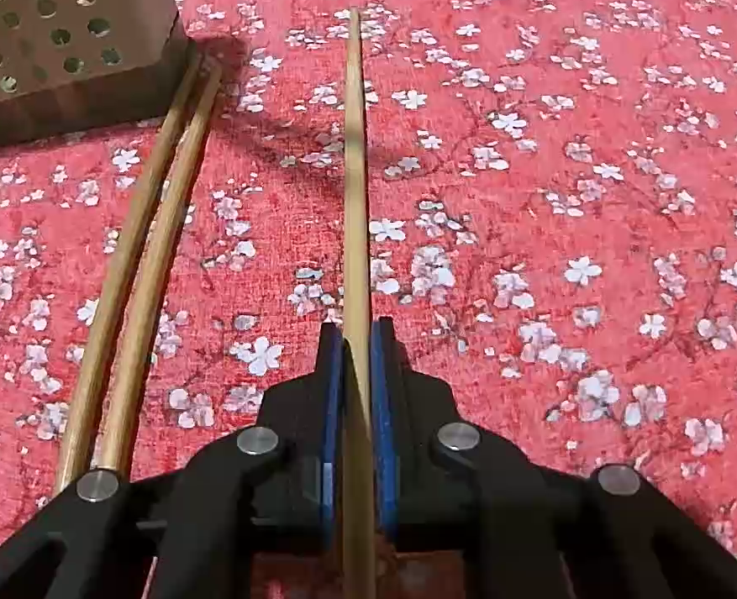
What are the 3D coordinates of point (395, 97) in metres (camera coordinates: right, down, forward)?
(0.011, -0.077, 0.187)

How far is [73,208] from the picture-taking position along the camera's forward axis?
0.169 m

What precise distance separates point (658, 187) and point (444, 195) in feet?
0.250

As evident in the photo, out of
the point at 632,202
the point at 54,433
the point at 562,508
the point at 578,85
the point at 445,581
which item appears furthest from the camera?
the point at 578,85

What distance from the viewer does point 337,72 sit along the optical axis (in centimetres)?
19.8

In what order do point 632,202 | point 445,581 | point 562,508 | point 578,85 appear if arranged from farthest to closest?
1. point 578,85
2. point 632,202
3. point 445,581
4. point 562,508

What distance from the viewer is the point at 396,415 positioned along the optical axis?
0.086 metres

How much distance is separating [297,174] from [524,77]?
0.334ft

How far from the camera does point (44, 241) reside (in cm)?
16.1

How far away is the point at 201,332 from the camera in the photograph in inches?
5.55

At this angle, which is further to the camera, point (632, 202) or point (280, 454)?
point (632, 202)

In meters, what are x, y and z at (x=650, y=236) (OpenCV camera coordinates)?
(0.089, -0.017, 0.146)

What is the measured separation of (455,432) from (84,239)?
5.64 inches

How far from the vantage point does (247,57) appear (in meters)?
0.209

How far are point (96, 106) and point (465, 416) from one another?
0.185 metres

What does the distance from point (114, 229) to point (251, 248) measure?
0.052 metres

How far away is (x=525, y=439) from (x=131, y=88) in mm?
189

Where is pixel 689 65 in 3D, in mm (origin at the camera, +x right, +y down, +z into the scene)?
(153, -102, 192)

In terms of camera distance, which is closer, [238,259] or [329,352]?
[329,352]

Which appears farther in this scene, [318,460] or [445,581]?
[445,581]

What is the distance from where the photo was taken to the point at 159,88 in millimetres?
186

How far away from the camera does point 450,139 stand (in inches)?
6.82

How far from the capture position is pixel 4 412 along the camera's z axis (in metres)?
0.129
